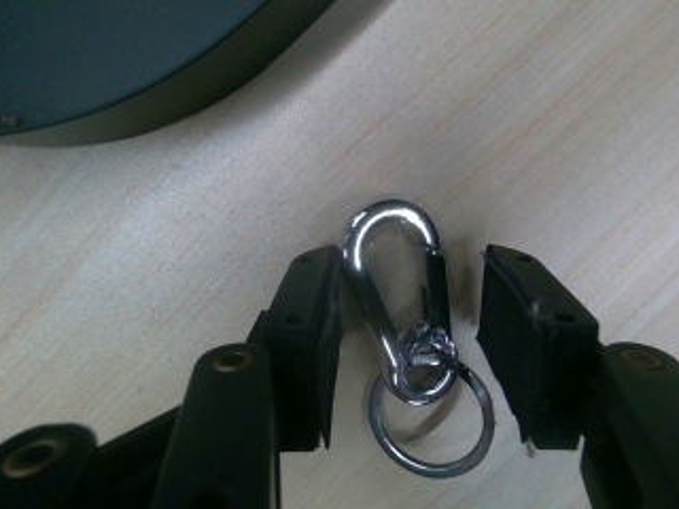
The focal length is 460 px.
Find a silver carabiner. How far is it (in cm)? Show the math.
Pixel: (425, 348)
Edges: (379, 202), (422, 403)
Apparent size = √((422 - 379)² + (403 - 202)²) = 206 px
True size ≈ 4.4 cm
Distance from the camera = focal length × true size / apparent size = 460 × 4.4 / 206 = 9.8 cm
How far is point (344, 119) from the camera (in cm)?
10.2
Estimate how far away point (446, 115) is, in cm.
10.3
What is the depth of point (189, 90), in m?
0.082
